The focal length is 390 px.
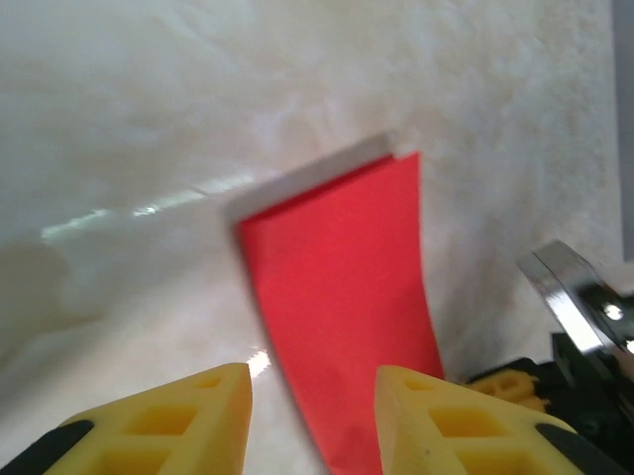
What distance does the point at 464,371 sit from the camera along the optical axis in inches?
9.36

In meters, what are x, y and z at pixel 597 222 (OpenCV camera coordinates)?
(0.310, -0.020, 0.416)

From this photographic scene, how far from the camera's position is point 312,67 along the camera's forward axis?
0.494 ft

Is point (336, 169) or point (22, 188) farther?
point (336, 169)

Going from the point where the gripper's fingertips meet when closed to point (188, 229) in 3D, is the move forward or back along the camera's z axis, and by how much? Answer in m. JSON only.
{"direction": "forward", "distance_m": 0.027}

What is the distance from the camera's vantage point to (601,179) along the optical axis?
1.384 feet

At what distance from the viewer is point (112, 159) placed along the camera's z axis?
0.106 m

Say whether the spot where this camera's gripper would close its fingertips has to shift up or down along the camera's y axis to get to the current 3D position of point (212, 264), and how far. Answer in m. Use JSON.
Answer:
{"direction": "up", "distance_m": 0.027}

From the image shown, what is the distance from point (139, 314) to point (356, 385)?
0.101 metres

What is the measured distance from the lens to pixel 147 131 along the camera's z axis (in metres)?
0.111

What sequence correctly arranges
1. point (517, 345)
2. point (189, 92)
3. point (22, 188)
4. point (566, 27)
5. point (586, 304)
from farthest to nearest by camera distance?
point (566, 27) → point (517, 345) → point (586, 304) → point (189, 92) → point (22, 188)

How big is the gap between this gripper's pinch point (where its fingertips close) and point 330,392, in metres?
0.074

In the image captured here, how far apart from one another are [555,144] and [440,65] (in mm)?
180

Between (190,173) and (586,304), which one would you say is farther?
(586,304)

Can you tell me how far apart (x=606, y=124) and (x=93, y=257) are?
1.708 ft

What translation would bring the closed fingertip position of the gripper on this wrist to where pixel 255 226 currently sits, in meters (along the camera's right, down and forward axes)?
(-0.019, -0.039, 0.037)

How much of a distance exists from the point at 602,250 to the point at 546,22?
269 millimetres

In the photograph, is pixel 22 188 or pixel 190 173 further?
pixel 190 173

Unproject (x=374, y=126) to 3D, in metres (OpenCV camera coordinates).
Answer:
(0.029, -0.052, 0.176)

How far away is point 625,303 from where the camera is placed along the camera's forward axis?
0.473 feet

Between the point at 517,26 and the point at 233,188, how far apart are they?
258 mm

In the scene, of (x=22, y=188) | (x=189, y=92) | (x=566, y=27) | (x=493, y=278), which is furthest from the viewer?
(x=566, y=27)

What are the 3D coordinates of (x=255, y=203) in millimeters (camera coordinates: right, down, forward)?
(-19, -13, 136)

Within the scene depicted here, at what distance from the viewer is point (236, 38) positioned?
0.422ft

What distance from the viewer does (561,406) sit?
17.0 centimetres

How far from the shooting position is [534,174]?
29.9 centimetres

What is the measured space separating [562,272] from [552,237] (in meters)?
0.190
